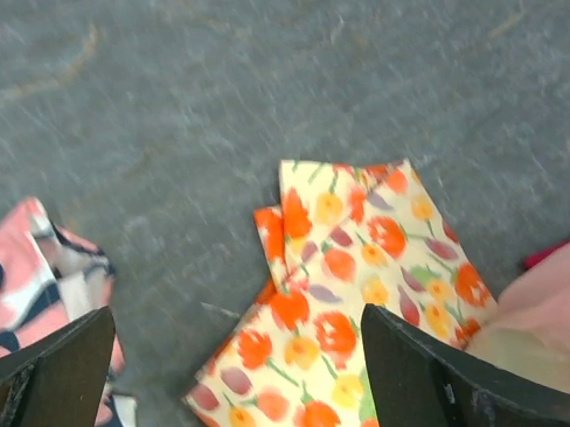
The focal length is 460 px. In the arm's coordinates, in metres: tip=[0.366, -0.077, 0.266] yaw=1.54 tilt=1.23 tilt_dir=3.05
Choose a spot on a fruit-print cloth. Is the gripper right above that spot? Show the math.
Fruit-print cloth: at (355, 237)
Going straight down, the gripper lands at: (195, 381)
Error right in the image: about 0.142 m
Error up in the image: about 0.128 m
Image right, in the arm's axes = (cos(yaw), sin(yaw)) = (cos(1.54), sin(1.54)) = (0.031, 1.000)
Image up, in the arm's axes = (-sin(yaw), cos(yaw)) = (-1.000, 0.031)
Move = error right * image right + error up * image up = 0.142 * (0.031, 1.000) + 0.128 * (-1.000, 0.031) = (-0.124, 0.146) m
Goal = tip + move = (0.366, -0.077) + (-0.124, 0.146) = (0.242, 0.069) m
Distance to move = sqrt((-0.124)^2 + 0.146^2) = 0.192 m
Lined up (within 0.02 m)? 0.192 >= 0.02, so no
